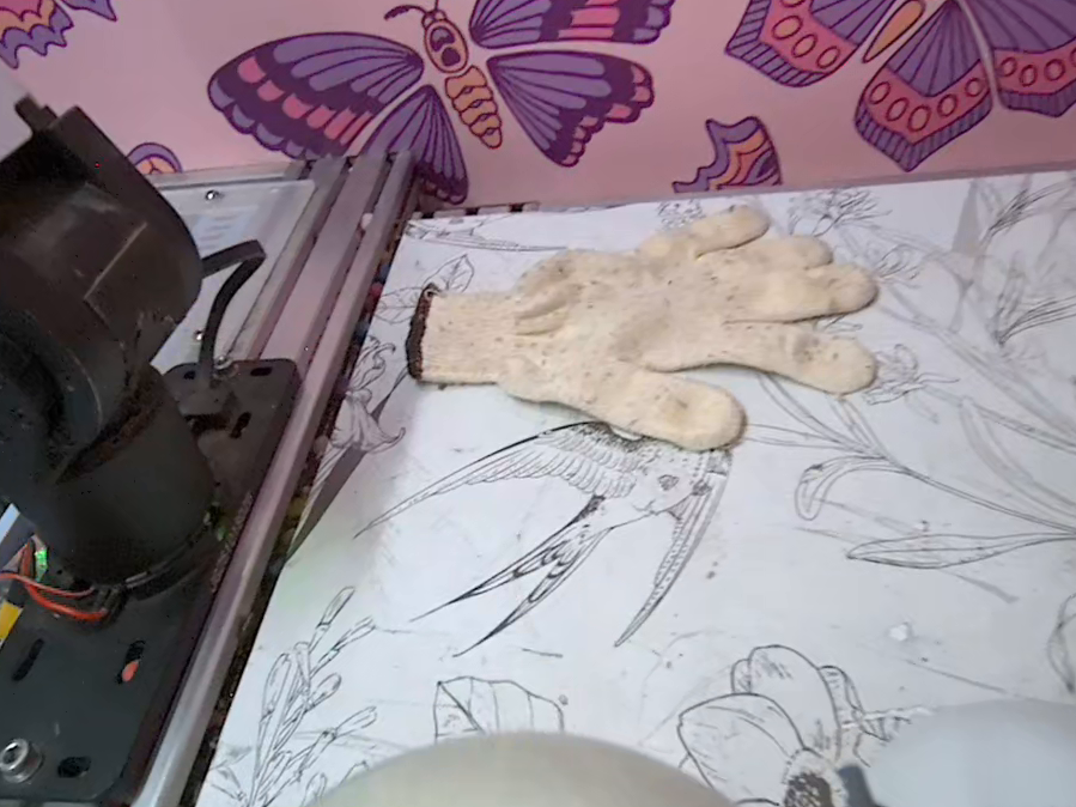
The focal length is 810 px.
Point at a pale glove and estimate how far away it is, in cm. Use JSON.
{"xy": [587, 340], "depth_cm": 37.5}
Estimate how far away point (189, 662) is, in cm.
28.8
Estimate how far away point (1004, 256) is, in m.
0.390
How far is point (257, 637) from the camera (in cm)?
29.5
